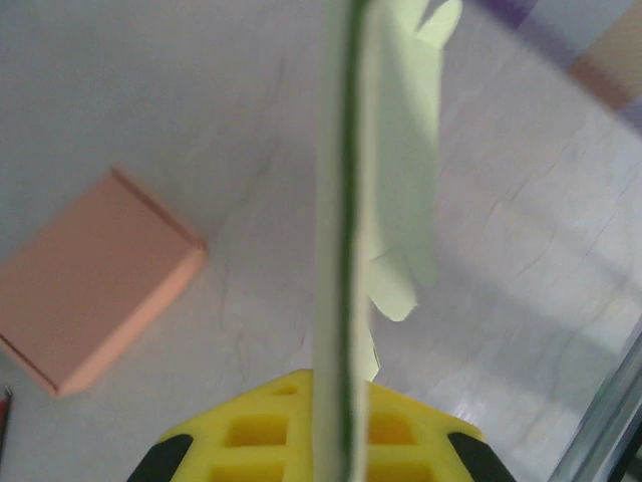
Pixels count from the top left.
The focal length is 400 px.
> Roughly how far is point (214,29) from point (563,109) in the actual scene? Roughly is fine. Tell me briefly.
Roughly 0.41 metres.
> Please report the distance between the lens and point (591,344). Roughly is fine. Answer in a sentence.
I'd say 0.38 metres.
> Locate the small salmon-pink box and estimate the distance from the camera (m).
(96,287), 0.30 metres
